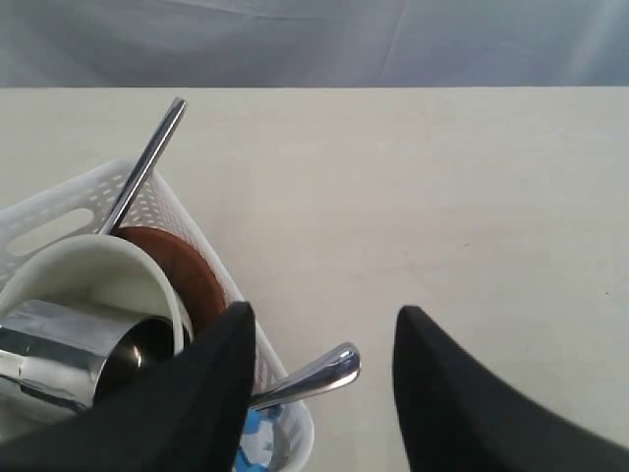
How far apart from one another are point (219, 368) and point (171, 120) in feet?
0.816

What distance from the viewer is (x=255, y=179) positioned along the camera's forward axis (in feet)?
1.356

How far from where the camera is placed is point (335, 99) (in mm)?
463

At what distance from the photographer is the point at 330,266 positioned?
1.228 feet

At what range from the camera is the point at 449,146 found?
17.36 inches

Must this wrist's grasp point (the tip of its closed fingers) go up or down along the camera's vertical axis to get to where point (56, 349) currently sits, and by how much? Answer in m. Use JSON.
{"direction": "down", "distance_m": 0.031}

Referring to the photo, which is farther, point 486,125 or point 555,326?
point 486,125

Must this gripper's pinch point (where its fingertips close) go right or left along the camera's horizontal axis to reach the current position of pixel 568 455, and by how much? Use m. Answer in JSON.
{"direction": "right", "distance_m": 0.029}

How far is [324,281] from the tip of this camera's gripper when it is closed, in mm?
249

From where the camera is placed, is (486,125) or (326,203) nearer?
(326,203)

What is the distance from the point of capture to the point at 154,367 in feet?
0.823

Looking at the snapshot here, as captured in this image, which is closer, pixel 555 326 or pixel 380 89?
pixel 555 326

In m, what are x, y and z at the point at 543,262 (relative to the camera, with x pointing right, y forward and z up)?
(0.181, 0.384, -0.037)

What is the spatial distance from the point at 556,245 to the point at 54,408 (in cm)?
36.3

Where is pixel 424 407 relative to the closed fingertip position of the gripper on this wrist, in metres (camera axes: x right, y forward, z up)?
(0.020, -0.026, -0.003)

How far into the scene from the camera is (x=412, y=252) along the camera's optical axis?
384mm

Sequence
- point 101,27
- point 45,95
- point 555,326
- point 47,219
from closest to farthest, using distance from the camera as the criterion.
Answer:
point 47,219 → point 555,326 → point 45,95 → point 101,27

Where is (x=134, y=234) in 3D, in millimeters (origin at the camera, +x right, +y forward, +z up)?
(-114, 309, -12)

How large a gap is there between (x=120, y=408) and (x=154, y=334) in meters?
0.191

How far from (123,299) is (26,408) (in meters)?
0.069

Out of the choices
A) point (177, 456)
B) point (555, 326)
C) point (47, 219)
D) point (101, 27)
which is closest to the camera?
point (177, 456)

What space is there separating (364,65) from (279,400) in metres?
0.638

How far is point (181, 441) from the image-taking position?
0.205ft

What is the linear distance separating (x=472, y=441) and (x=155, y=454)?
0.042 metres

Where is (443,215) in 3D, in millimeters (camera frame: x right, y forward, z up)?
(107, 402, 0)

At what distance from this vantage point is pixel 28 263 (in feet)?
0.887

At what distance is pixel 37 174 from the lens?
0.408 meters
